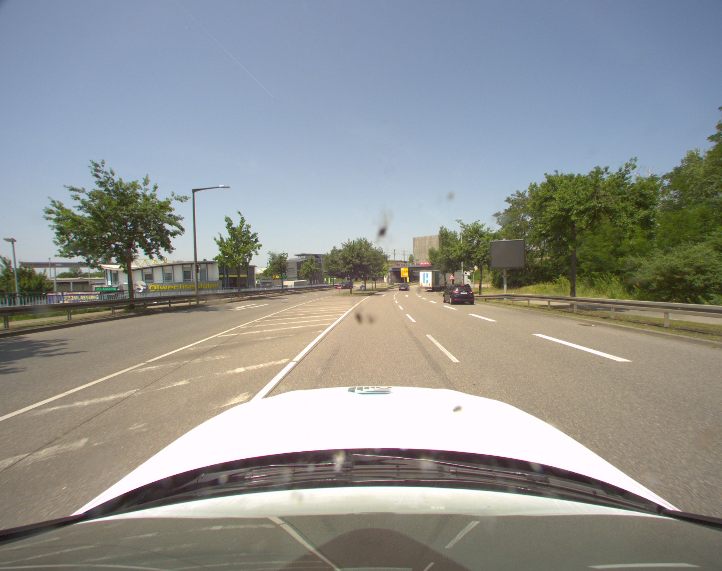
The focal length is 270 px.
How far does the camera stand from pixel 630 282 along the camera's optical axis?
16470 millimetres

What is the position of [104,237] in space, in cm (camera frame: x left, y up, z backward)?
(1444, 251, -1488)

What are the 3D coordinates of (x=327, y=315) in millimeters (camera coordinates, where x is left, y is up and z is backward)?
(1956, -1597, -13832)

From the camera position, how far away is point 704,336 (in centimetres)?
680

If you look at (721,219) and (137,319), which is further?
(721,219)

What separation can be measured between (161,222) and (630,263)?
89.6 ft

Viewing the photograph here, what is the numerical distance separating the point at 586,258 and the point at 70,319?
35.1m

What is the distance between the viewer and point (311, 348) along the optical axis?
21.5 feet

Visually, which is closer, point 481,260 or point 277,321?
point 277,321

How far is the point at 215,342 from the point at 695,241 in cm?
2250

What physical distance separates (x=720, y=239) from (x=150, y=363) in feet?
73.3

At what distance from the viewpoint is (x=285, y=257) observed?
3855 centimetres

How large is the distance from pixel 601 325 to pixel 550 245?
547 centimetres

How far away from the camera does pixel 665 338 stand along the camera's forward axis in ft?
24.5

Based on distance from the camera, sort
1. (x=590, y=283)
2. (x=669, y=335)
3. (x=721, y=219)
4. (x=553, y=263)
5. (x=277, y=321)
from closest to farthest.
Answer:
1. (x=669, y=335)
2. (x=277, y=321)
3. (x=721, y=219)
4. (x=590, y=283)
5. (x=553, y=263)

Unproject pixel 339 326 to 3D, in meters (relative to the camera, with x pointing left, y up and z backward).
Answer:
(1.00, -1.58, -10.11)

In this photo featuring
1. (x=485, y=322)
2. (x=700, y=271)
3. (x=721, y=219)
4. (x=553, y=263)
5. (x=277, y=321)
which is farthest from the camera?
(x=553, y=263)

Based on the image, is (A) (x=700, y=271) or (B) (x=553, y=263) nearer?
(A) (x=700, y=271)

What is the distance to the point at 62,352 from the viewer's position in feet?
21.2

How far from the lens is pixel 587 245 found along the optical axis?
887 inches

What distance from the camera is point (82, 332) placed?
365 inches

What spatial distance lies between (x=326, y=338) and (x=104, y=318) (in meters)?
11.2

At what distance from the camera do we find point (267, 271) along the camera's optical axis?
3782 cm
